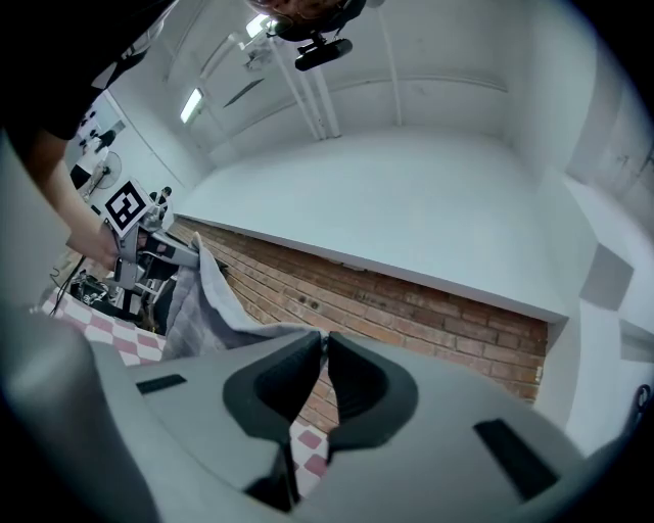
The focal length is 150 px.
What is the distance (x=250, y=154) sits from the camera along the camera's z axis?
2353 millimetres

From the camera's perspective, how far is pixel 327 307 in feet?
2.18

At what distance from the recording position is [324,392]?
48.0cm

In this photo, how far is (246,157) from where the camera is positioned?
7.588 ft

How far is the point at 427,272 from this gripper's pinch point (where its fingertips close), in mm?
506

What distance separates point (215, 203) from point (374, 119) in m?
2.06

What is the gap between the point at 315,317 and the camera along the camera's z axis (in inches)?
25.99

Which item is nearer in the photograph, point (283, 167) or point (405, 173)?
point (405, 173)

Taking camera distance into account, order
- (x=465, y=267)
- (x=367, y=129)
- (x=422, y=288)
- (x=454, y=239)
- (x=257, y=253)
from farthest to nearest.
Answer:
(x=367, y=129), (x=257, y=253), (x=422, y=288), (x=454, y=239), (x=465, y=267)

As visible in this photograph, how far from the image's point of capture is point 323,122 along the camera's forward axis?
133.3 centimetres

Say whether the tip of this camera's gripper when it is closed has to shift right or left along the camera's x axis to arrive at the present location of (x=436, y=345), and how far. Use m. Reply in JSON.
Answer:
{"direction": "right", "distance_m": 0.408}

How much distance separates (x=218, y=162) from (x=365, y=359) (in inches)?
190.40

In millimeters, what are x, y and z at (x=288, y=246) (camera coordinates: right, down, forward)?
(-217, -68, 846)

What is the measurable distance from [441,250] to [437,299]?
0.652 feet

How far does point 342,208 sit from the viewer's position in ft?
2.50

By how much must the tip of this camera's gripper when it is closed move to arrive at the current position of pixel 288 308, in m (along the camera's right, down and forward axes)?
(-0.182, 0.193, 0.613)

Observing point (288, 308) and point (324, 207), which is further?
point (324, 207)

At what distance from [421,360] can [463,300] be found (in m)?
0.67

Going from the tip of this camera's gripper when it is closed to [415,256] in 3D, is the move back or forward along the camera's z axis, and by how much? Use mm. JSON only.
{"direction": "forward", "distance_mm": 408}

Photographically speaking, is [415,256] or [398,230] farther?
[398,230]

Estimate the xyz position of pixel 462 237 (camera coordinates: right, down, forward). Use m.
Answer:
(0.528, -0.084, 0.486)

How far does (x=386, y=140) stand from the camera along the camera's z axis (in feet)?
3.54

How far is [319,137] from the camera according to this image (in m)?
1.49

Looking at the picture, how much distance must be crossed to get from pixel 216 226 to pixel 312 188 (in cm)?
113.3

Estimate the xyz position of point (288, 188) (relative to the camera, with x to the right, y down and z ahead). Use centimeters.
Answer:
(-28.8, -52.5, 106.9)

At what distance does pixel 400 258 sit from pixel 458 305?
31.7cm

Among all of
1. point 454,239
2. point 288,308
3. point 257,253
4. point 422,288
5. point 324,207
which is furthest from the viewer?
point 257,253
